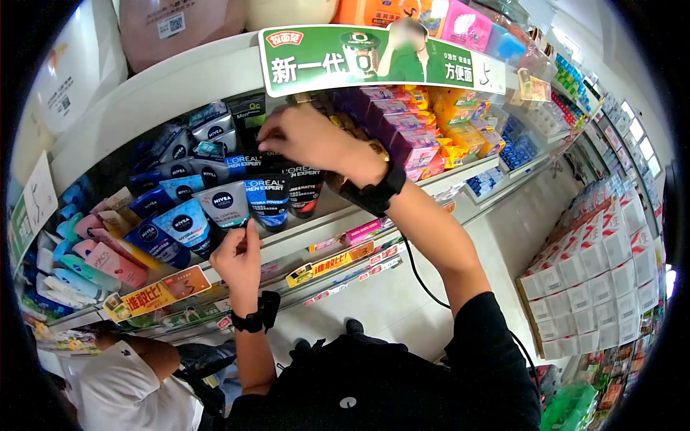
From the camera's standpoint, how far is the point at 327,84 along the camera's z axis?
0.407 ft

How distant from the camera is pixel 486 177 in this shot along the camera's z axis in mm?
1460

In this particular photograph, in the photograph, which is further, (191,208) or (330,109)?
(330,109)

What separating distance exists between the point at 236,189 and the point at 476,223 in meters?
2.225

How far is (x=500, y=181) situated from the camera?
61.45 inches

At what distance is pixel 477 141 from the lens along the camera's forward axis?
0.514 m

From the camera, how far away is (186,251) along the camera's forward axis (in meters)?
0.304

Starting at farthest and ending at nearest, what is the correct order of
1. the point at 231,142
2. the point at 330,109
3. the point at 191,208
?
the point at 330,109 > the point at 231,142 > the point at 191,208

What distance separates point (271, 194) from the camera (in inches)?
11.86

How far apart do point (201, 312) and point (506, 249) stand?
2.309m

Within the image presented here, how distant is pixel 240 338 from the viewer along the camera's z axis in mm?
303

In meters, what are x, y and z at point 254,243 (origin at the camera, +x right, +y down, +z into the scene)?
(-0.131, 0.040, 0.301)

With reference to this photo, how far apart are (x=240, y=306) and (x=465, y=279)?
321 millimetres

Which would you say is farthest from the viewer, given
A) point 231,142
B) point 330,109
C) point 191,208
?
point 330,109

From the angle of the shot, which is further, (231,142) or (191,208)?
(231,142)

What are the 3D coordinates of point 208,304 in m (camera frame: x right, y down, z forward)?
(-0.415, 0.272, 0.541)

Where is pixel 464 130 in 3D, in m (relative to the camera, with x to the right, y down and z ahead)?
(0.337, -0.238, 0.519)

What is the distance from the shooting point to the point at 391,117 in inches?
14.45

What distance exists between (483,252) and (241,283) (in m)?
1.843

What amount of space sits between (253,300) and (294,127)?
25.7cm

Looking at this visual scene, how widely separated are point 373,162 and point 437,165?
0.979 ft

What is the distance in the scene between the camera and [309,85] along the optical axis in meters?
0.120
